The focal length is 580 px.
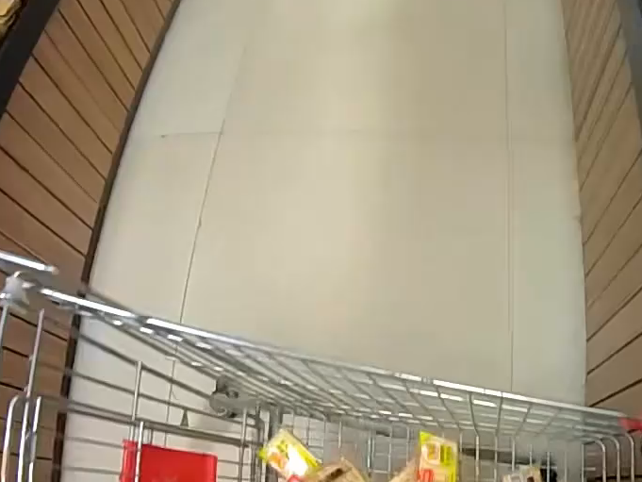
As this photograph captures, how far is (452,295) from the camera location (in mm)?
1359

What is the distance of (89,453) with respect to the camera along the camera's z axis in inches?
51.17

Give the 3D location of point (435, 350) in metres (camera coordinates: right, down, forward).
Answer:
(0.261, 0.250, 1.293)

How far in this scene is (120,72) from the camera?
1558 millimetres

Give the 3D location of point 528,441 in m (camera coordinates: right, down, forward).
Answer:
(0.293, 0.288, 0.759)

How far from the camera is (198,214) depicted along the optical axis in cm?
153.4

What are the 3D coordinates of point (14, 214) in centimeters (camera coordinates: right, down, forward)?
(-68.4, -7.4, 115.6)

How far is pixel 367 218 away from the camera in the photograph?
1487 mm

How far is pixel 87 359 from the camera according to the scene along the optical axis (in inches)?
55.26

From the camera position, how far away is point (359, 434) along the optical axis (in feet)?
2.777

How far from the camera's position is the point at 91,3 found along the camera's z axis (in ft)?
4.547

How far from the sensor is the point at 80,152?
141.6 centimetres
